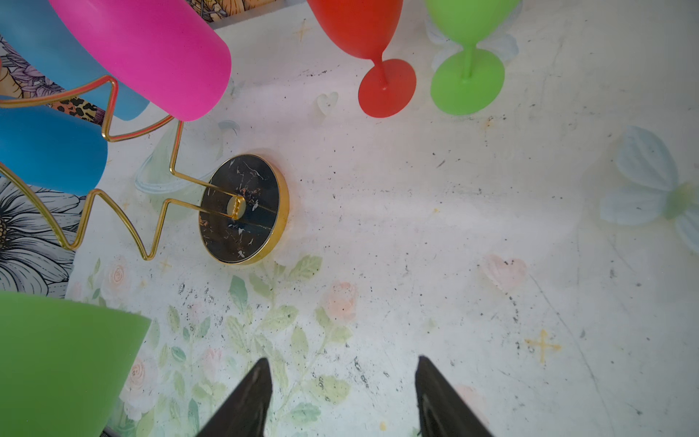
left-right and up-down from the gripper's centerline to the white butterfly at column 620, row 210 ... right by 9.7 in, up by 0.3 in
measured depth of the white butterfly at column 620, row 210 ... 8.4 in
